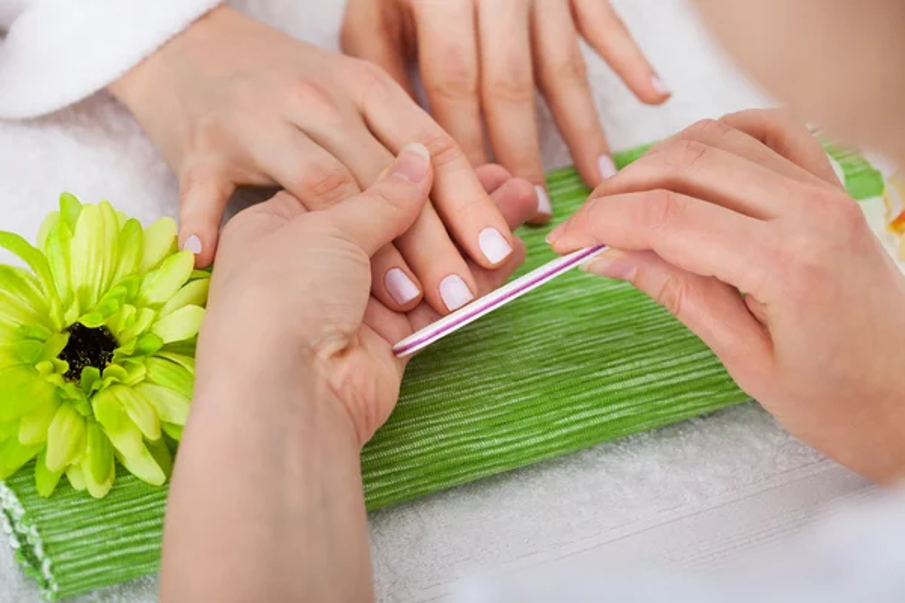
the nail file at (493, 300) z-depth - 67.2 centimeters
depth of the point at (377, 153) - 75.8 centimeters
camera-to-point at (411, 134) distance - 76.4 centimeters
